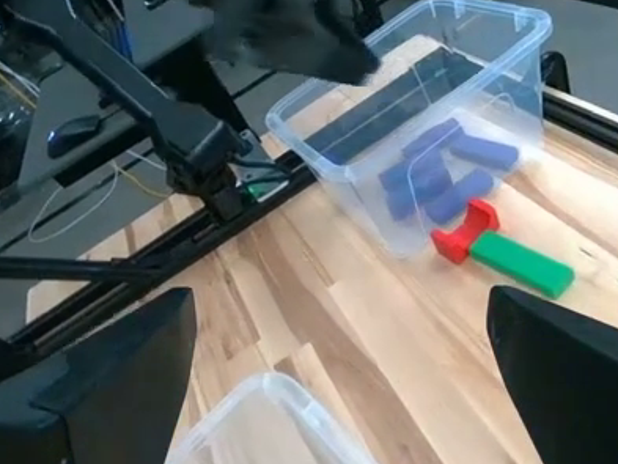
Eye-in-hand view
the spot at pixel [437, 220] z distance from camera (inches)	20.8
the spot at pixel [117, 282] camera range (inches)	26.2
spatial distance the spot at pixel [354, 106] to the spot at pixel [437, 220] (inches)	7.4
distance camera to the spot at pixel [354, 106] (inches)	24.5
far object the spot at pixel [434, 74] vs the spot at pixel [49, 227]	spot at pixel [49, 227]
